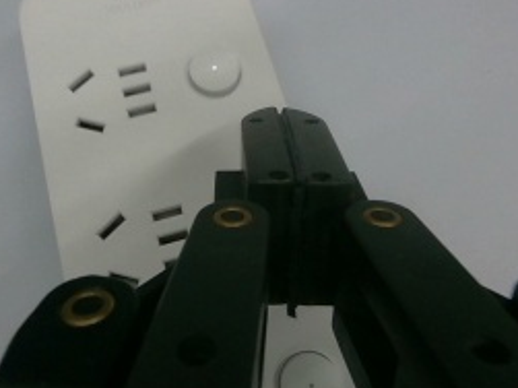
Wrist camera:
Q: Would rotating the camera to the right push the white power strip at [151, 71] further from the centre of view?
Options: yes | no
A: yes
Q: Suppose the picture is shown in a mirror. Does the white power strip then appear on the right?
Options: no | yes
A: yes
